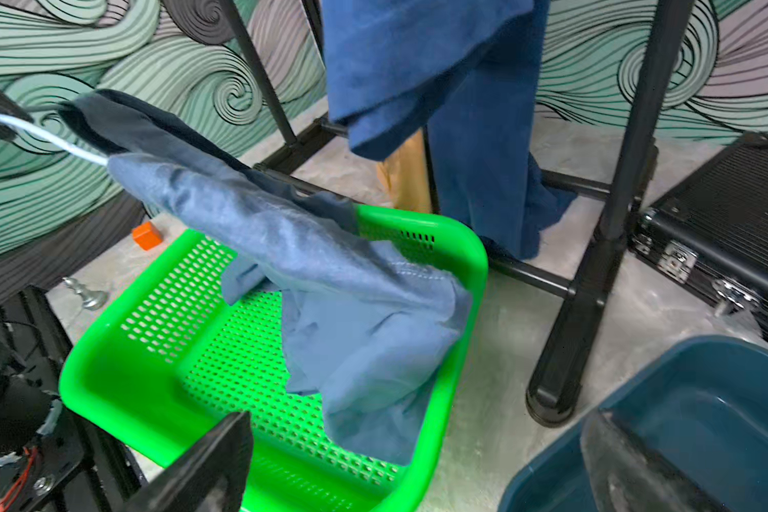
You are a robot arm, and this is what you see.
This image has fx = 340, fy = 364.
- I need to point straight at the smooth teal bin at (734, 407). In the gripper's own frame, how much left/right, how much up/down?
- right by 10.5 inches and down by 6.3 inches
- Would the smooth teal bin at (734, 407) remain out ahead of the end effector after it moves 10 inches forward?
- nope
